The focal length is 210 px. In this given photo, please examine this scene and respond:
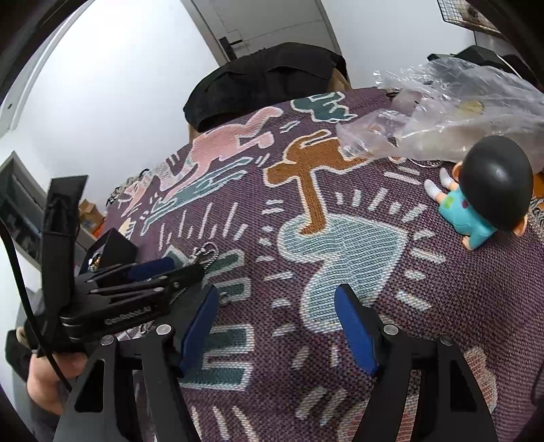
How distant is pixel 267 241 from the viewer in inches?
7.81

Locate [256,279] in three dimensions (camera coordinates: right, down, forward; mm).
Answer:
(-16, 39, 177)

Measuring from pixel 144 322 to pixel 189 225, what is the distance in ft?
0.582

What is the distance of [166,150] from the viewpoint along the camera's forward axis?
1.549m

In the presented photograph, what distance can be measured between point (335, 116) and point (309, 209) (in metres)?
0.214

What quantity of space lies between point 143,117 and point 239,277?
1811mm

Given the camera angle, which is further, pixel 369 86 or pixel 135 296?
pixel 369 86

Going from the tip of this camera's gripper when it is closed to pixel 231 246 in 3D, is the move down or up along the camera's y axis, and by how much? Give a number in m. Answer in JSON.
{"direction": "up", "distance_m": 0.024}

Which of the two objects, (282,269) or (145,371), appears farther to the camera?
(282,269)

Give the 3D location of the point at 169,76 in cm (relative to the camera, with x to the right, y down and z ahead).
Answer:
(-79.3, -117.9, 108.0)

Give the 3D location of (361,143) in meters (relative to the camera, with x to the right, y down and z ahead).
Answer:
(0.088, -0.093, 0.188)

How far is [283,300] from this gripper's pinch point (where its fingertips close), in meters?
0.031

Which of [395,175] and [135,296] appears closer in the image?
[135,296]

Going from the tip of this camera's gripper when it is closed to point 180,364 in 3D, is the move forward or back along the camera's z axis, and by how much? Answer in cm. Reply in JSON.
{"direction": "back", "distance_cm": 7.5}

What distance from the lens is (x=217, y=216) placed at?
0.254m

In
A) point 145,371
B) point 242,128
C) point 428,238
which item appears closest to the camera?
point 145,371

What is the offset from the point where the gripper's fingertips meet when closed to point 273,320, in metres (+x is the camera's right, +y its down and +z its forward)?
(-0.003, 0.029, 0.020)

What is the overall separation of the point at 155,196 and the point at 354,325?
1.487 ft

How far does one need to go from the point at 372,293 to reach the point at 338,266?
36 millimetres

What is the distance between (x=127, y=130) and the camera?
4.281 feet

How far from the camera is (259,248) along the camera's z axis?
0.198 meters

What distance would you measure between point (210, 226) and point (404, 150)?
0.735 ft

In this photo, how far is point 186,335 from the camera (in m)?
0.066

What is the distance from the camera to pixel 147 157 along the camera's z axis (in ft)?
5.081

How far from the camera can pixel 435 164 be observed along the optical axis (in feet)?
0.565

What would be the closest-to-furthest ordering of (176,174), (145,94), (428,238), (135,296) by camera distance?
(135,296) → (428,238) → (176,174) → (145,94)

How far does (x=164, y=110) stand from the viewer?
50.51 inches
